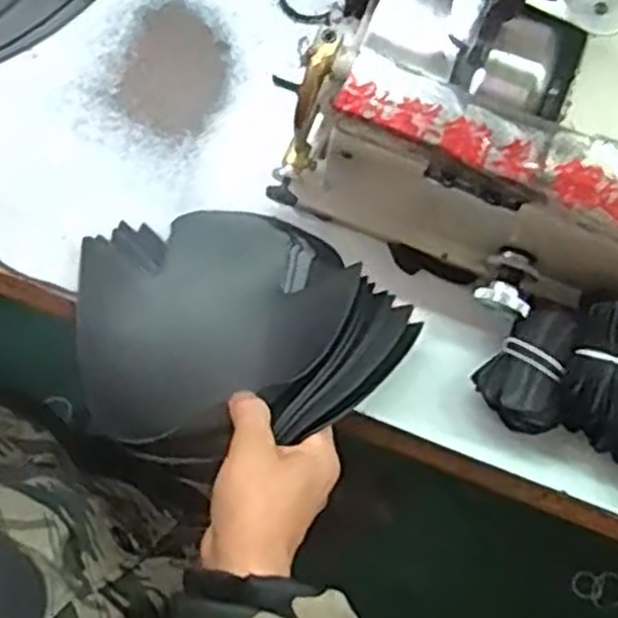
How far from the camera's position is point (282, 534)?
1.446 ft

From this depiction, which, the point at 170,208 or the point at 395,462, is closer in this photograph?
the point at 170,208

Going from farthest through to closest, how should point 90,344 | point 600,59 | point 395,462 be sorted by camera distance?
point 395,462, point 90,344, point 600,59

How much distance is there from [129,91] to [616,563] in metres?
1.076

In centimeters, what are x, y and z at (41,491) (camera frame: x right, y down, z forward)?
(-15.5, 10.3, 47.8)

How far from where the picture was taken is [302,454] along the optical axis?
473 millimetres

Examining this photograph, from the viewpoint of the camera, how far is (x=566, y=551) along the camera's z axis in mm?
1295

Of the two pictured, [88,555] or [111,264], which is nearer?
[88,555]

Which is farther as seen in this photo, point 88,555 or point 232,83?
point 232,83

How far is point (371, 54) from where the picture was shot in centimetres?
44.9

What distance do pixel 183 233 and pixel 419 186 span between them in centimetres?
16.9

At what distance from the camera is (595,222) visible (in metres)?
0.449

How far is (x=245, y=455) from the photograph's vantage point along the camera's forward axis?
45.8cm

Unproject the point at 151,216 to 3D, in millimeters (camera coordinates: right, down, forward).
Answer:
(-115, -68, 578)

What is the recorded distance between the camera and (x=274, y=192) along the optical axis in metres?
0.537

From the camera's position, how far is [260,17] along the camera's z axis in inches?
23.64

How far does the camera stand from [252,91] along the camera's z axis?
1.931 feet

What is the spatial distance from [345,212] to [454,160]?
0.404 ft

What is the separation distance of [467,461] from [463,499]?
0.792 metres

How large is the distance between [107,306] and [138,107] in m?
0.152

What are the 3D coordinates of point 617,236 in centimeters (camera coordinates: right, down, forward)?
(17.2, -4.2, 45.1)

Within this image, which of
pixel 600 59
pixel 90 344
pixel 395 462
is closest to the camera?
pixel 600 59

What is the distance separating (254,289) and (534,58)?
0.232 metres
